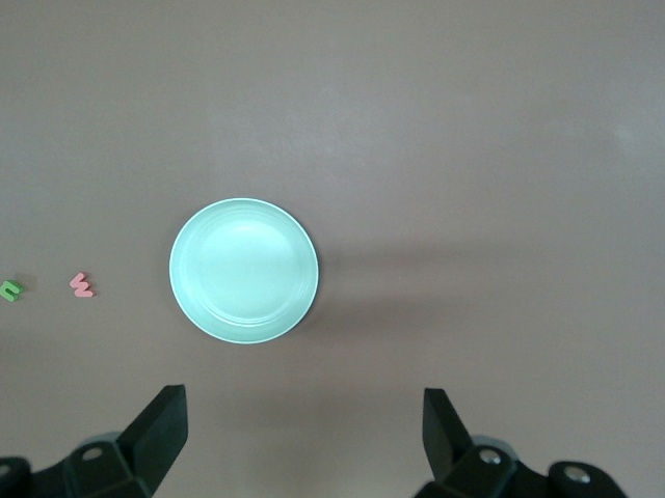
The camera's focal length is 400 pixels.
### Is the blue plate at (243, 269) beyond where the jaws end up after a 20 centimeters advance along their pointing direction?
Yes

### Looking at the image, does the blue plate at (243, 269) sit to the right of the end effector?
No

